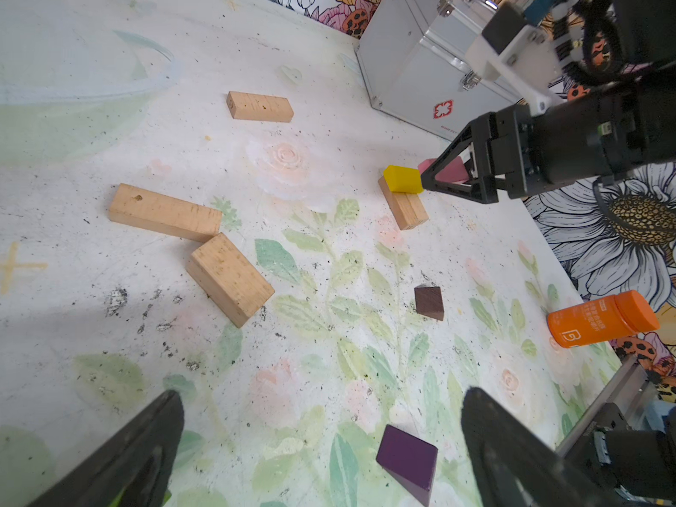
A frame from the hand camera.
[request] how far is point (469, 13) from point (301, 315) in real life
A) 11.9 in
B) 7.8 in
C) 27.2 in
D) 18.0 in
[reply] D)
[request] Which lies at a shorter distance from the camera: point (563, 263) or point (454, 341)?
A) point (563, 263)
B) point (454, 341)
[reply] B)
[request] is point (469, 13) behind point (336, 450) depth-wise
A) Yes
B) No
[reply] A)
[request] So how far away from us is point (208, 482) in this picture?
A) 14.8 in
B) 3.3 in
C) 7.0 in
[reply] C)
[request] What's the camera's distance to point (344, 458)?
A) 8.9 in
B) 35.2 in
C) 70.0 in
D) 17.7 in
[reply] A)
[request] What's the camera depth reading for point (301, 315)?
A) 2.1 in
B) 4.6 in
C) 10.1 in
[reply] C)
